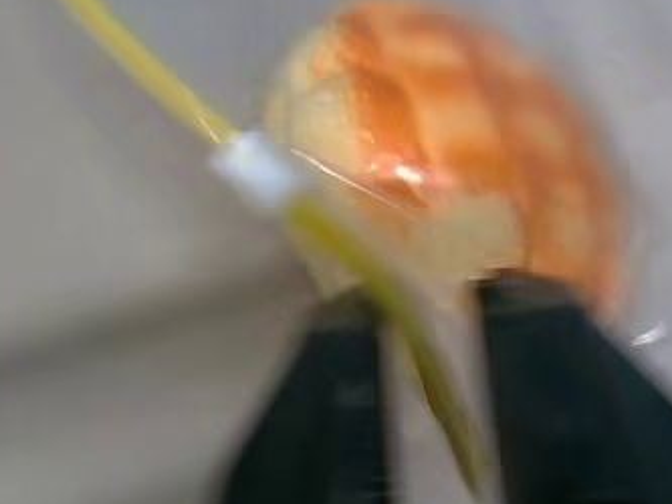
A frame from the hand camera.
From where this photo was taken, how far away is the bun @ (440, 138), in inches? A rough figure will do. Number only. 5
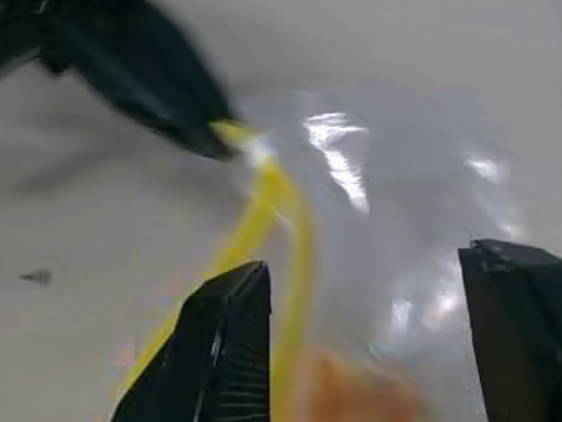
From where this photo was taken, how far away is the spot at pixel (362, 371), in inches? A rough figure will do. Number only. 10
